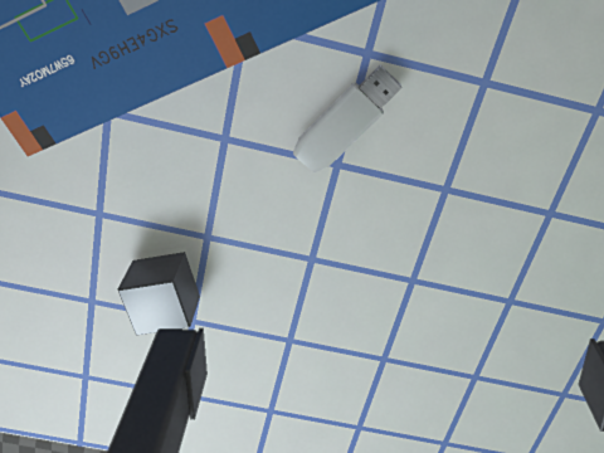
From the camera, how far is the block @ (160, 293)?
Roughly 27.9 centimeters from the viewpoint.
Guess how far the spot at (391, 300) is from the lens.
Roughly 30.6 centimeters from the viewpoint.
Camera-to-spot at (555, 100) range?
I'd estimate 25.6 centimeters.
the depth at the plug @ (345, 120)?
The camera is 25.7 centimeters from the plug @ (345, 120).
